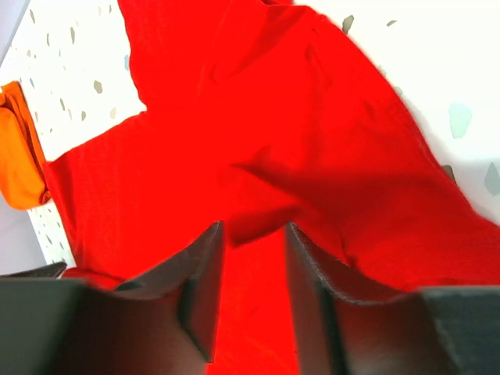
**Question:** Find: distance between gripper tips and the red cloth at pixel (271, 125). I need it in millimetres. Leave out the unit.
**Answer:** 89

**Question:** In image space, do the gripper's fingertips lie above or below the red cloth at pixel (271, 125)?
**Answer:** below

